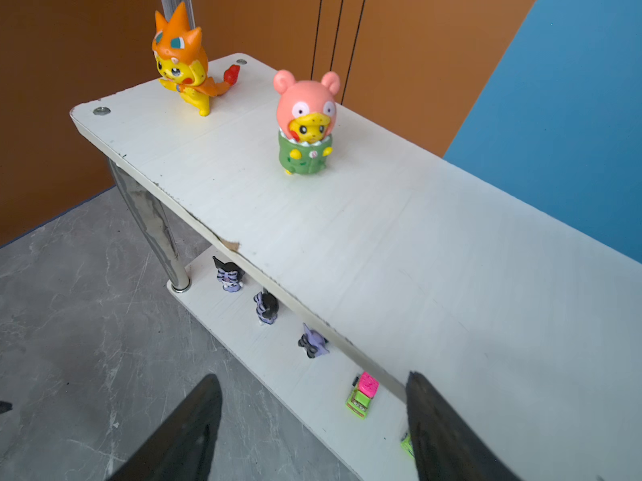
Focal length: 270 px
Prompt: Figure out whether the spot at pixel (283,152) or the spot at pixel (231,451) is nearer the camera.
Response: spot at pixel (283,152)

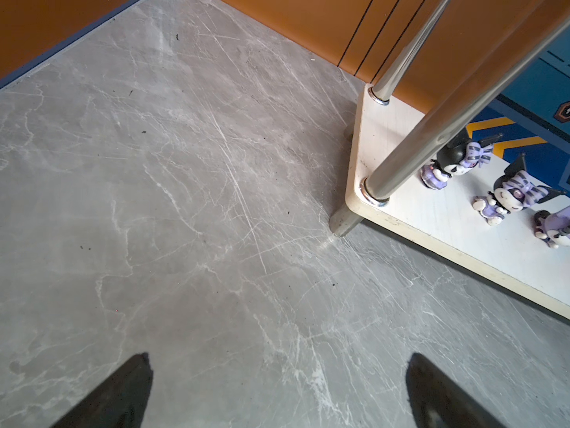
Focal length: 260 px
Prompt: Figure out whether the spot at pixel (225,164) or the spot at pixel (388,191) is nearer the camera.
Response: spot at pixel (388,191)

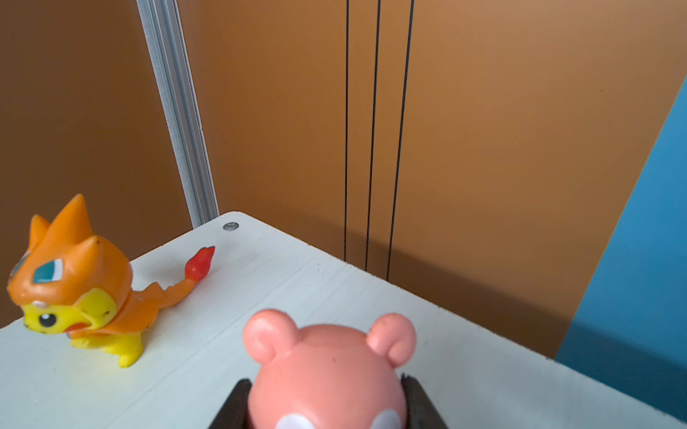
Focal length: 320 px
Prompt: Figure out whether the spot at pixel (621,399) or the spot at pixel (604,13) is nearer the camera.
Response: spot at pixel (621,399)

